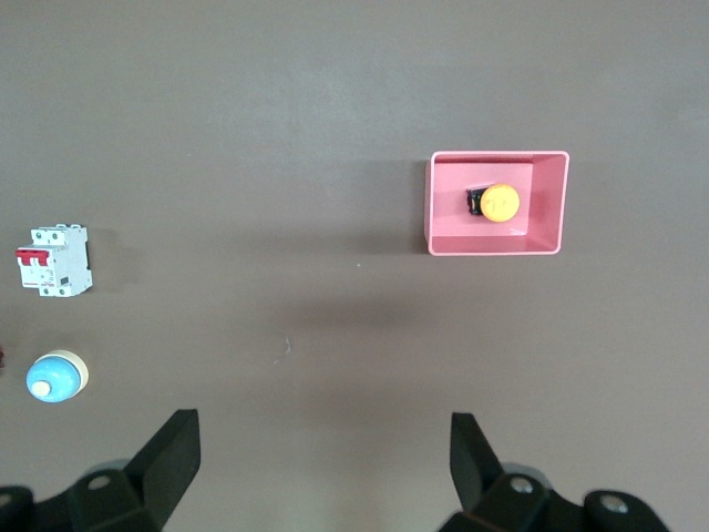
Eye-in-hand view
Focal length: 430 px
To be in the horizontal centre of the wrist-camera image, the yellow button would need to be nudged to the left.
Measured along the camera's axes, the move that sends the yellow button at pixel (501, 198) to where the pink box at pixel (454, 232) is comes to 3 cm to the left, 3 cm down and 9 cm forward.
